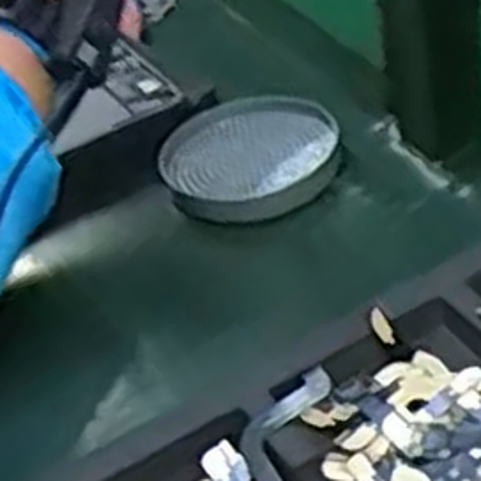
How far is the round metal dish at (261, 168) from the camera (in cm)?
77.9
